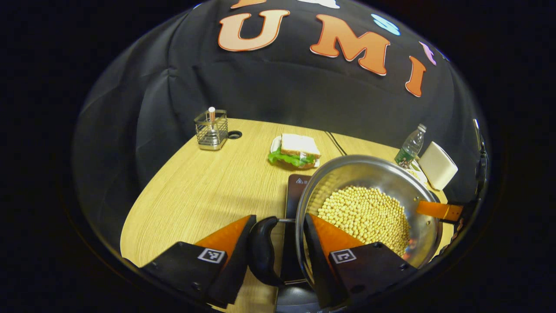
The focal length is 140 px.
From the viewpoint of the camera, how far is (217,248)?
0.075 m

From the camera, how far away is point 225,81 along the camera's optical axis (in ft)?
1.498

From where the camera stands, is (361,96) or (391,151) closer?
(361,96)

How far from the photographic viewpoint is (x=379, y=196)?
202 mm

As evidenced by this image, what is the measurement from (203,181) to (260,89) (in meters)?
0.423

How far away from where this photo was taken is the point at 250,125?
538mm

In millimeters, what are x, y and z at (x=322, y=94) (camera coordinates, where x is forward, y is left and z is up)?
(464, -173, 278)

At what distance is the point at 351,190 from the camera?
0.713 ft

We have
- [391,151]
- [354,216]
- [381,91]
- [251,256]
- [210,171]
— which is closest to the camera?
[251,256]

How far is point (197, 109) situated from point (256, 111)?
30.6cm

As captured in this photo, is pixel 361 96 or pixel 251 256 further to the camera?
pixel 361 96

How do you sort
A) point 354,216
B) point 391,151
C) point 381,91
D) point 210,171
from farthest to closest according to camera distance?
point 391,151
point 381,91
point 210,171
point 354,216

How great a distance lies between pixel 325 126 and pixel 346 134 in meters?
0.114

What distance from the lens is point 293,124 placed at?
0.572 metres

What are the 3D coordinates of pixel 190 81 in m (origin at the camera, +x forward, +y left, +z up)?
(0.453, 0.401, 0.408)

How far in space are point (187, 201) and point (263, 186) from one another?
18.0cm

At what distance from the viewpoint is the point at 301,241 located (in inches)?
4.15

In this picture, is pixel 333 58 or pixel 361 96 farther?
pixel 361 96

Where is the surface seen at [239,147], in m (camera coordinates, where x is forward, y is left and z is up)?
(0.412, 0.113, 0.038)

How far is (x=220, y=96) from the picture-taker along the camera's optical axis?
1.659 feet

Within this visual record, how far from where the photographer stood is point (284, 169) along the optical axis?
36.0 cm

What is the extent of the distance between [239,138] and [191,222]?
33.1 cm

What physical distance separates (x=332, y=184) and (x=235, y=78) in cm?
53.4
